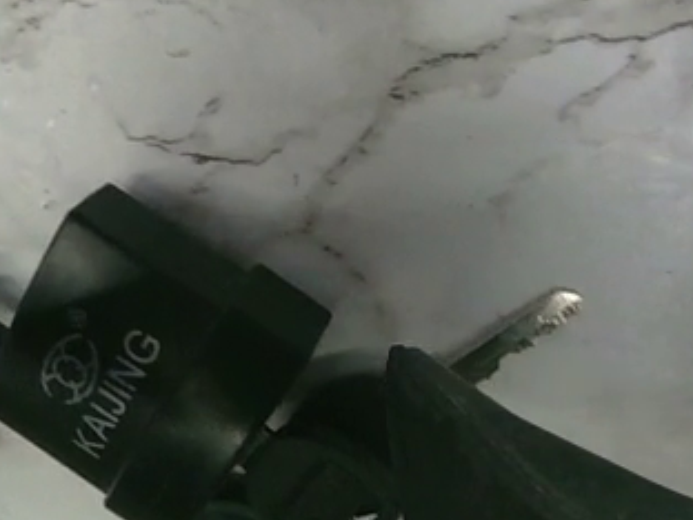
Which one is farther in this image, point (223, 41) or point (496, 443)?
point (223, 41)

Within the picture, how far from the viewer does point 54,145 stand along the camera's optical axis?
162 millimetres

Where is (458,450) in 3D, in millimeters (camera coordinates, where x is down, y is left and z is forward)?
(23, -13, 109)

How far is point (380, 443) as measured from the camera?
16.4 centimetres

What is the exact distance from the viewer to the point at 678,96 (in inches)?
5.78

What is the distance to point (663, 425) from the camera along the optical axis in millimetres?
169

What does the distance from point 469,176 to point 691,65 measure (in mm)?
38

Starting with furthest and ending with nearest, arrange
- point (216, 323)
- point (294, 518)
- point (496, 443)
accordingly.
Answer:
point (294, 518) → point (216, 323) → point (496, 443)

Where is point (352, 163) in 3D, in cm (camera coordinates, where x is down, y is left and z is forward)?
(-1.7, -0.1, 15.7)

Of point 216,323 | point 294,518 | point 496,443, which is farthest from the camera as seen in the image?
point 294,518

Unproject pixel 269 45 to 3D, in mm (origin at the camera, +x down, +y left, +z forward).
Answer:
(-37, 13, 151)

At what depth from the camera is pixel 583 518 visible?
8.1 centimetres

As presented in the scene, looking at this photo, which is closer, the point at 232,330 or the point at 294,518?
the point at 232,330

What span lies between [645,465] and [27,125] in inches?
5.26

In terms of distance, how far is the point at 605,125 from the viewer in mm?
150

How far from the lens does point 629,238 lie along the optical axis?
0.156m

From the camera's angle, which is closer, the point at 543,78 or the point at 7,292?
the point at 543,78

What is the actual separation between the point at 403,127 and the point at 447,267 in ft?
0.089

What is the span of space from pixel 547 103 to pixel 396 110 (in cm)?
2.5

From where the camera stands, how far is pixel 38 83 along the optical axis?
0.158 meters

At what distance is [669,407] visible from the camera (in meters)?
0.167

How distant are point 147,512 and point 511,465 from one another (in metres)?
0.088

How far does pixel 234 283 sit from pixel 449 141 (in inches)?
1.74
